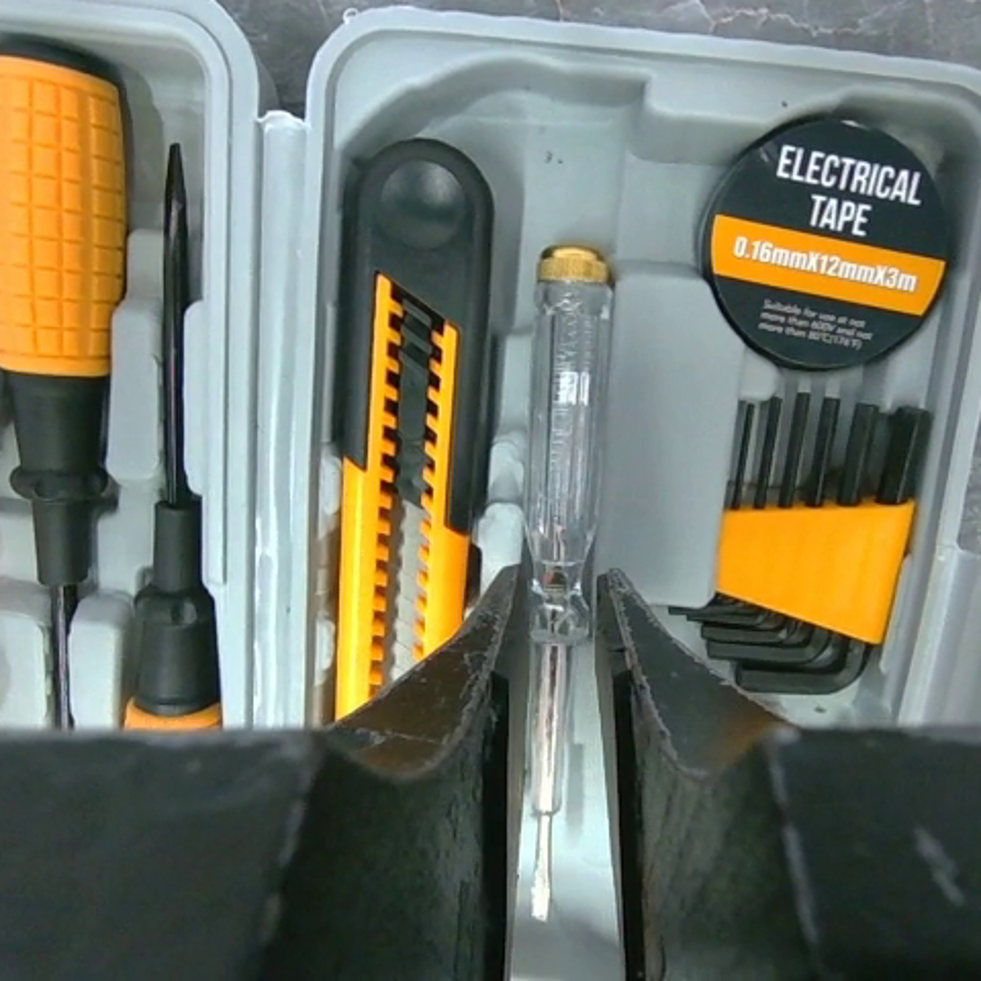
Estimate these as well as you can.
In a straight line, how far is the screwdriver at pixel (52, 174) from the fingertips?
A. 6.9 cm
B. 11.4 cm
B
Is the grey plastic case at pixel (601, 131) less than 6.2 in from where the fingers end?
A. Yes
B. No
A
